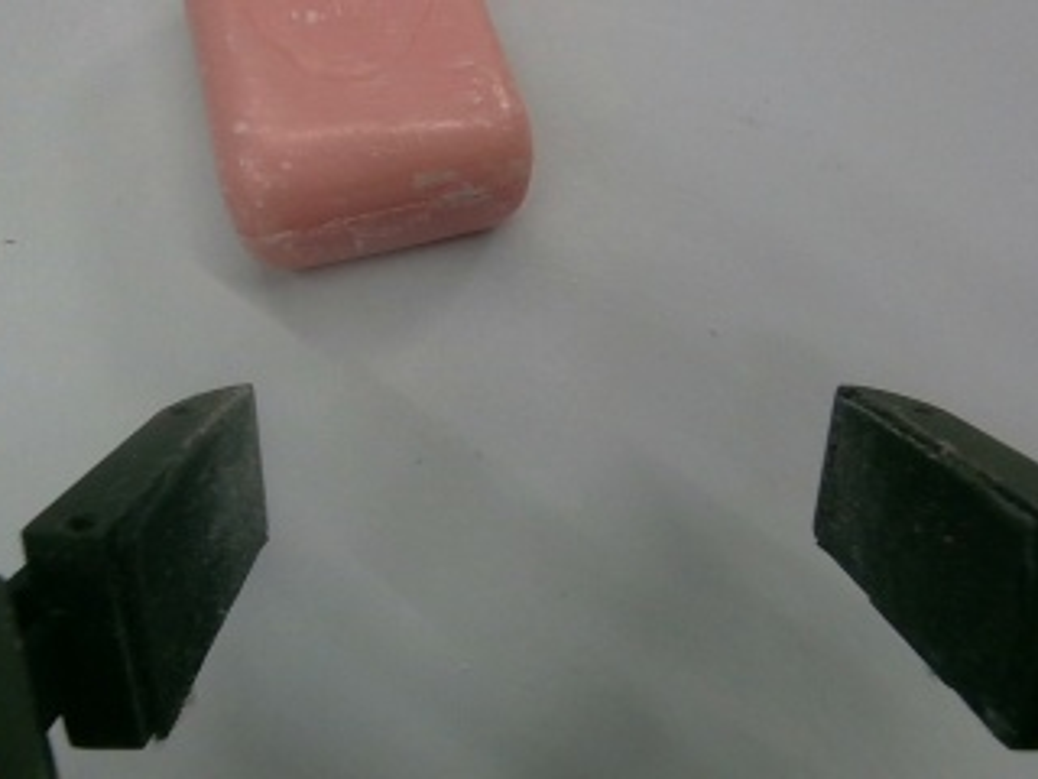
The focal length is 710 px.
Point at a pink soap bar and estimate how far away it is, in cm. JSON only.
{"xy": [368, 121], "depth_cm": 11.3}
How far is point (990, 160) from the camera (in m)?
0.151
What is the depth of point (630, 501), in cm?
12.5
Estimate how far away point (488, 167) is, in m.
0.118
